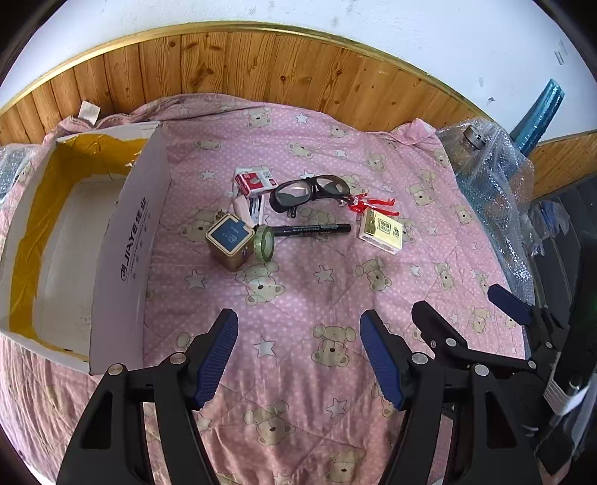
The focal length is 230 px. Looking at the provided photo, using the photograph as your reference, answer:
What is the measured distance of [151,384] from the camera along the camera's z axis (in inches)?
2.42

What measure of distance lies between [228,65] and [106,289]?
44.5cm

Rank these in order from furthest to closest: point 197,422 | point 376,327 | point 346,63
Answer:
point 346,63 > point 197,422 > point 376,327

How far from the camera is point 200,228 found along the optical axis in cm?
31.4

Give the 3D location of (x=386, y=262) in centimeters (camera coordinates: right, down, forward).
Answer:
(14.7, 1.6, 36.3)

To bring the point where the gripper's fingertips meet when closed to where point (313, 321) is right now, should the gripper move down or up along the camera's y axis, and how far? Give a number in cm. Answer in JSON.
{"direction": "down", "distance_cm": 5.6}

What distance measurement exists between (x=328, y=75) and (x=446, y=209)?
41.7cm

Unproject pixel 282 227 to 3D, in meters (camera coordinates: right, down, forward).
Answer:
(-0.023, -0.037, 0.333)

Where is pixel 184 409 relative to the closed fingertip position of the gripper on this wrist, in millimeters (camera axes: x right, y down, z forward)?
(-35, 13, -79)

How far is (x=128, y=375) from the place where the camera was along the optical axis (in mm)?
62

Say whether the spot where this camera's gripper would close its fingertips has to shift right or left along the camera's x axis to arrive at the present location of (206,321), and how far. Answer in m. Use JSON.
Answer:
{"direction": "left", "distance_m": 0.115}

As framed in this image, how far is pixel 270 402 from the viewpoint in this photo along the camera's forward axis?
0.764ft

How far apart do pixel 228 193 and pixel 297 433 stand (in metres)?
0.36

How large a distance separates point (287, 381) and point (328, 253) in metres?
0.19

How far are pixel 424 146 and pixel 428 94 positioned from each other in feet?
0.49

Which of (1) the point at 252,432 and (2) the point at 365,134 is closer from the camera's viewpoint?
(1) the point at 252,432

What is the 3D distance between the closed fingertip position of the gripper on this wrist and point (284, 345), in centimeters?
16.3

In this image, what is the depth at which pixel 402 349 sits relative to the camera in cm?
8.2

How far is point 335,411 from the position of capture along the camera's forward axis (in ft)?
0.79

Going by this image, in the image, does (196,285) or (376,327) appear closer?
(376,327)

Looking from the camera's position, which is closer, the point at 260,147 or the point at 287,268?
the point at 287,268

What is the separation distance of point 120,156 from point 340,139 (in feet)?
1.46

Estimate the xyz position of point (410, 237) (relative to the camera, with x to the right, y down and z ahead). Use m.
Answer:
(0.214, -0.029, 0.401)

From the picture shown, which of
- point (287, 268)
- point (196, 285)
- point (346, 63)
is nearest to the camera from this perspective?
point (196, 285)

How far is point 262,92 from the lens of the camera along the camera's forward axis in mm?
405

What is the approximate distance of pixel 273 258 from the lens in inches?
12.57

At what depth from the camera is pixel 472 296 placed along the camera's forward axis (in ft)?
1.23
